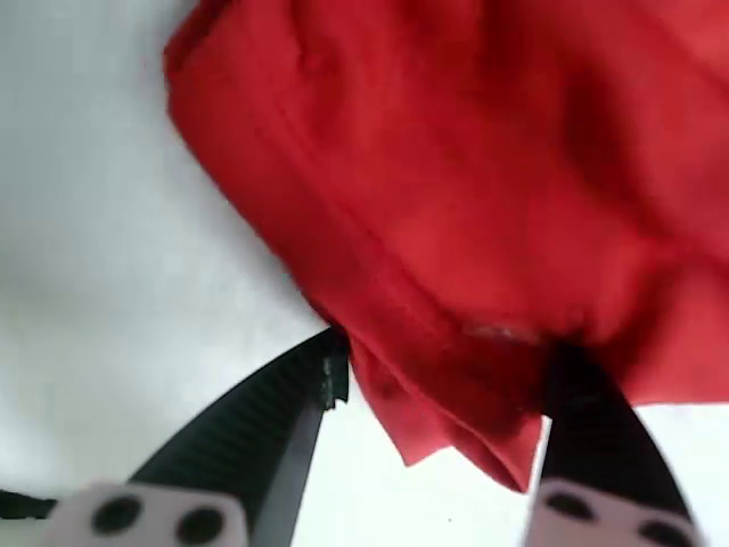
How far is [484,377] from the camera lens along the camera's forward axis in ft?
0.386

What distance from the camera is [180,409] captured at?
0.474 ft

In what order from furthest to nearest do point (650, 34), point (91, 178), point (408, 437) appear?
point (408, 437), point (91, 178), point (650, 34)

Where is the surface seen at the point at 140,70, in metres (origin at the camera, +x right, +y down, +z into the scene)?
(-0.044, -0.038, 0.097)

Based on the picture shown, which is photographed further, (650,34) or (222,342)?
(222,342)

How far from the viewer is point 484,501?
15.3 cm

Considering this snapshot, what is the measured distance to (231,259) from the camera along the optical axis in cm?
11.7

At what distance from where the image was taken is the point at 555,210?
104 mm

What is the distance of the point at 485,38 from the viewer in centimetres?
9.0

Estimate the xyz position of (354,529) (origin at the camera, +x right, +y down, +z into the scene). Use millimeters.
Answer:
(-7, 82, 166)

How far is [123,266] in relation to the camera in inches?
4.77

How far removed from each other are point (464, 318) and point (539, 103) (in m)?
0.048

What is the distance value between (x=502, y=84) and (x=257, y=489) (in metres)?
0.081

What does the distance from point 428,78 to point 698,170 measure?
53 millimetres

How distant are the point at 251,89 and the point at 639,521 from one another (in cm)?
9.5

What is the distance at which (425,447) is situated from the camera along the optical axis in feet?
0.444

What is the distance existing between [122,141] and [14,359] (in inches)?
3.08

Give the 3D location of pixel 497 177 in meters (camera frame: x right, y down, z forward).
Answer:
(0.024, -0.019, 0.102)

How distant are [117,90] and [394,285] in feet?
0.220

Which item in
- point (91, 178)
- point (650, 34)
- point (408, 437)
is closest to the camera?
point (650, 34)

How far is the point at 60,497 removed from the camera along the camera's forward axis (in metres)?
0.173

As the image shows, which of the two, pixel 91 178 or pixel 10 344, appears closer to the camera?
pixel 91 178
